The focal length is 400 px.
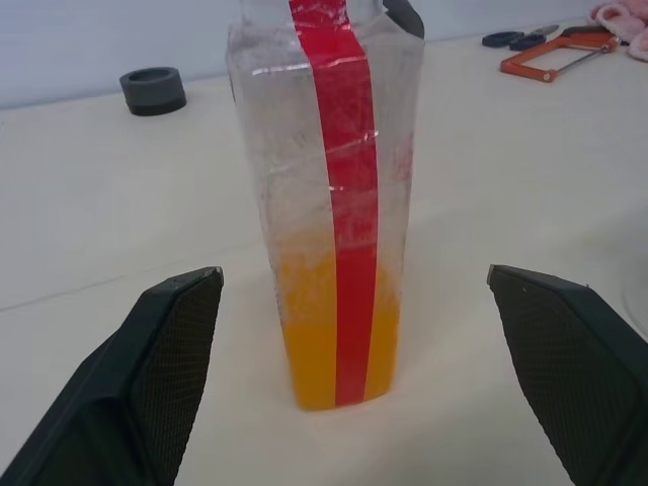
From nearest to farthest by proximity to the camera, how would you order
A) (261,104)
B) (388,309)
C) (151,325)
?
(151,325) → (261,104) → (388,309)

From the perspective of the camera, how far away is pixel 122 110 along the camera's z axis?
46.7 cm

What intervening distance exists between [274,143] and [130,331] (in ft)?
0.190

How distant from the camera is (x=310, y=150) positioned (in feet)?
0.340

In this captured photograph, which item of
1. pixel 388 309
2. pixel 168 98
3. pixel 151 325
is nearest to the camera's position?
pixel 151 325

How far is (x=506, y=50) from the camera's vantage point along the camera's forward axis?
1.980 ft

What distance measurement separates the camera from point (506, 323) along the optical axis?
0.096 m

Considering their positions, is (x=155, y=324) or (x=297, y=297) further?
(x=297, y=297)

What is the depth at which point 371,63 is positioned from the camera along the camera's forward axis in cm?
9.4

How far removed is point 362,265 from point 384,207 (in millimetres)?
20

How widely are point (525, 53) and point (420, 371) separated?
52.9 centimetres

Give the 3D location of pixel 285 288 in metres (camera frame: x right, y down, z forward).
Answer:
(-0.012, 0.013, 0.126)

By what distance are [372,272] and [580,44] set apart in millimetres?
650

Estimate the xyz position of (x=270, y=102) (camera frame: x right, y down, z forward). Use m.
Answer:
(-0.013, -0.035, 0.098)

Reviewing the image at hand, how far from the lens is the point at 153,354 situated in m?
0.064

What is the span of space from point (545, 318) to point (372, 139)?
5.8 cm

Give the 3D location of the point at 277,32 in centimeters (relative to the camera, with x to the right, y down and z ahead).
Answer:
(-1.2, -5.4, 10.1)

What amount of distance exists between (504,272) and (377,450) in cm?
9.1

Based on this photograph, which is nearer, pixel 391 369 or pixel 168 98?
pixel 391 369

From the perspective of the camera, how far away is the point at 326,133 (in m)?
0.102

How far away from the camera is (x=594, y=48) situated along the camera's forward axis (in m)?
0.565

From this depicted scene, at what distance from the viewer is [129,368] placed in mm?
60

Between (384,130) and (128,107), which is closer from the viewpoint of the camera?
(384,130)
